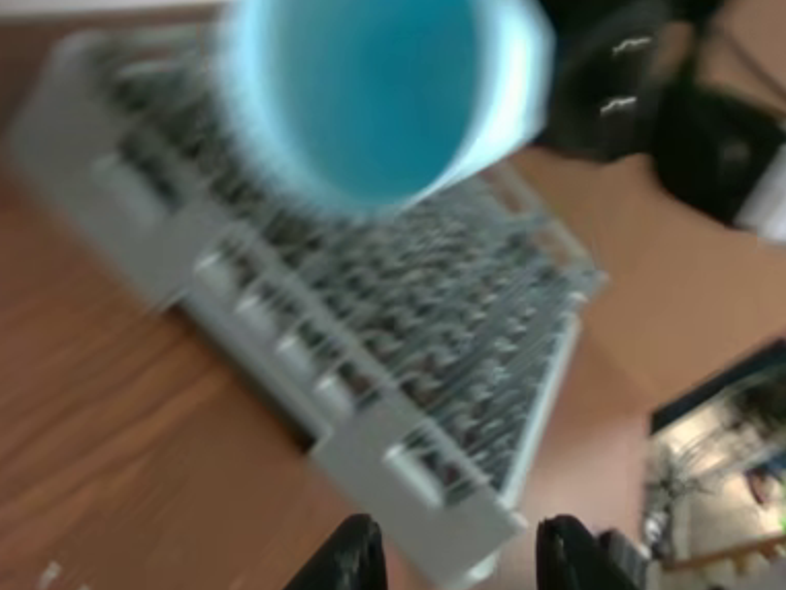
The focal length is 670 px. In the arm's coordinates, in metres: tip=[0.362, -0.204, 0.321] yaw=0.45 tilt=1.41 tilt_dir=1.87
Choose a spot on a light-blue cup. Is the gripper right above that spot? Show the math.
Light-blue cup: at (384, 42)
Going straight down, the gripper lands: below the image
Error right in the image: about -0.035 m
Error up in the image: about 0.141 m
Image right, in the arm's axes = (cos(yaw), sin(yaw)) = (cos(0.45), sin(0.45)) = (0.900, 0.435)
Image up, in the arm's axes = (-sin(yaw), cos(yaw)) = (-0.435, 0.900)
Move = error right * image right + error up * image up = -0.035 * (0.900, 0.435) + 0.141 * (-0.435, 0.900) = (-0.093, 0.112) m
Target = tip + move = (0.362, -0.204) + (-0.093, 0.112) = (0.269, -0.092) m
Length of the move = sqrt((-0.093)^2 + 0.112^2) = 0.146 m
Lined up (within 0.02 m)? 0.146 >= 0.02, so no
